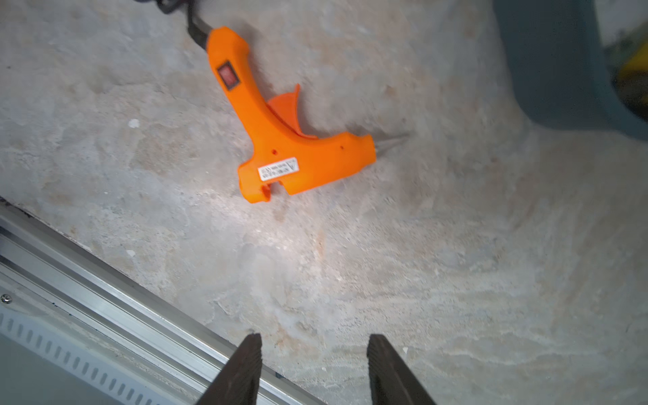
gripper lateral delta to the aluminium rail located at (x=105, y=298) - 214 millimetres left
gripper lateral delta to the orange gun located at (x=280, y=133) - 25 millimetres left
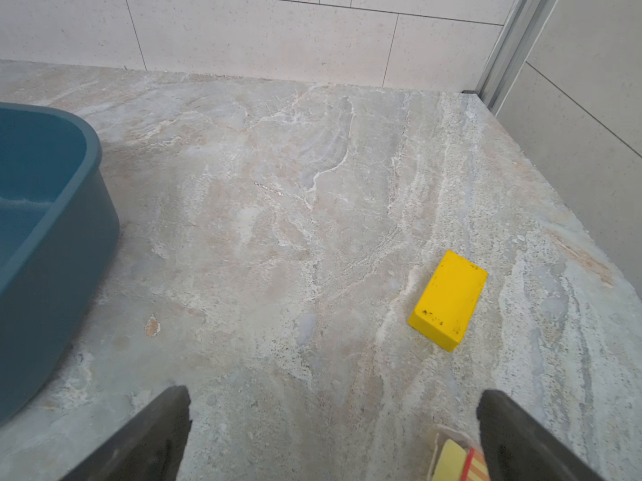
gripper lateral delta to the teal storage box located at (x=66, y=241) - 126 millimetres left
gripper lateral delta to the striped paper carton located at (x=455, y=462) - 54 millimetres right
